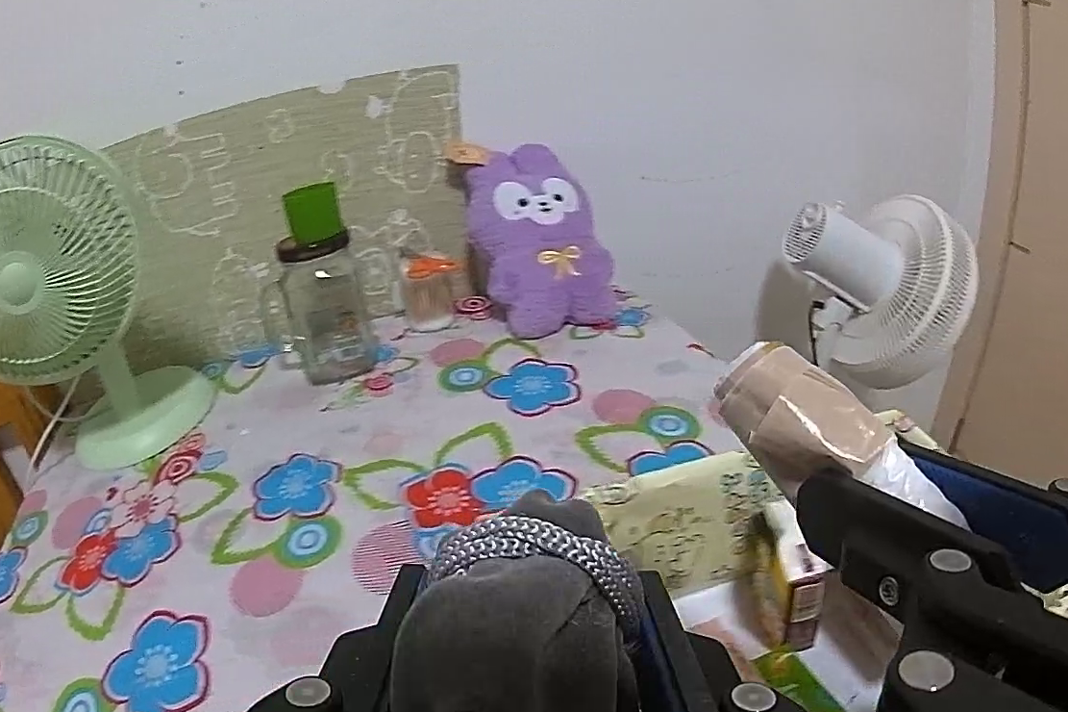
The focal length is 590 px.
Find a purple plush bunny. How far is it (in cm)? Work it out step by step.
Position in the image: (531, 215)
Opposite edges: (487, 258), (592, 223)
Apparent span = √((592 − 487)² + (258 − 223)²) = 111 px
True span ≈ 11.8 cm
Depth = focal length × true span / apparent span = 590 × 11.8 / 111 = 62.7 cm
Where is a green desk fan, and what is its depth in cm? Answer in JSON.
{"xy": [45, 310], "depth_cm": 34.3}
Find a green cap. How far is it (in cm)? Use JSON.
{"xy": [312, 210], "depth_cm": 47.7}
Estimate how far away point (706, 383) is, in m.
0.503
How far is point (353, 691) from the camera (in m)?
0.076
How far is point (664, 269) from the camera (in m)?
0.787
